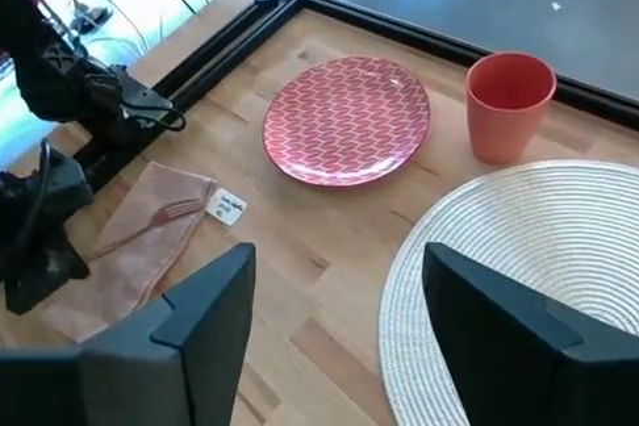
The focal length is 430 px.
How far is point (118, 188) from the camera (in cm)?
59.7
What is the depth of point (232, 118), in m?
0.619
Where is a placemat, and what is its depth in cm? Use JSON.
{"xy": [598, 230], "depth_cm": 40.8}
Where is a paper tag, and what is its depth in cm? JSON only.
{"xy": [228, 207], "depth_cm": 53.4}
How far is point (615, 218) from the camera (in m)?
0.410
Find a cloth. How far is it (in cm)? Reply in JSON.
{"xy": [142, 241], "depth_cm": 53.7}
